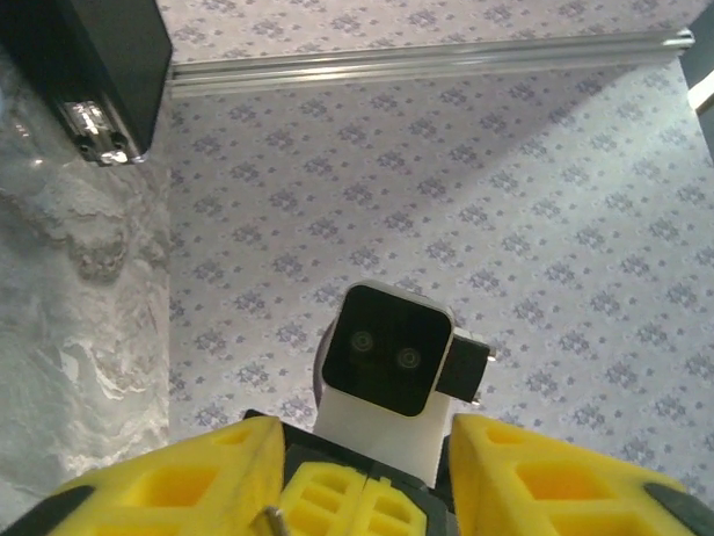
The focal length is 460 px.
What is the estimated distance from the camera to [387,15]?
29.46 inches

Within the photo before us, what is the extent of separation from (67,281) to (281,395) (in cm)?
38.0

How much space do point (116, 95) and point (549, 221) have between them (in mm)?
671

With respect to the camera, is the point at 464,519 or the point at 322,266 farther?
the point at 322,266

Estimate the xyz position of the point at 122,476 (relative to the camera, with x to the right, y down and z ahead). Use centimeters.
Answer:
(-3.5, 3.1, 6.6)

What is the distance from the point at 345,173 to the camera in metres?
0.801

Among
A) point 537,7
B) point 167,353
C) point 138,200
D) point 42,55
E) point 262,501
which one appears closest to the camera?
point 262,501

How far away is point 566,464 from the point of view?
69mm

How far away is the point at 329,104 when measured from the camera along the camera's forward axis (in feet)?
2.732

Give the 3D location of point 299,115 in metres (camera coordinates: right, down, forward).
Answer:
(-0.104, -0.277, 0.827)

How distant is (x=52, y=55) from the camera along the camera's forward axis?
353 mm

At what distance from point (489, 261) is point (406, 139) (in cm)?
26.3

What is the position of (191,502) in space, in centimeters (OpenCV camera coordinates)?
(-2.6, 3.7, 7.2)

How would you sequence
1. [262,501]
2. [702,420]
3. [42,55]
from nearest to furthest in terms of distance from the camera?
[262,501]
[42,55]
[702,420]

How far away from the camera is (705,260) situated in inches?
30.13

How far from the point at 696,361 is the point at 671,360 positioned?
0.040m

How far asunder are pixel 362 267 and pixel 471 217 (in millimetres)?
208

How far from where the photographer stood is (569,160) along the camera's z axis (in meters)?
0.809

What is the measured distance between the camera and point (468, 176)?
2.628ft

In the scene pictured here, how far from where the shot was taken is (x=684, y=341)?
0.732 meters

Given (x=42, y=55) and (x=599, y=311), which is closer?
(x=42, y=55)

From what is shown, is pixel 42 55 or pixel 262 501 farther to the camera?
pixel 42 55

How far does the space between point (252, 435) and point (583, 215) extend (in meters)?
0.825
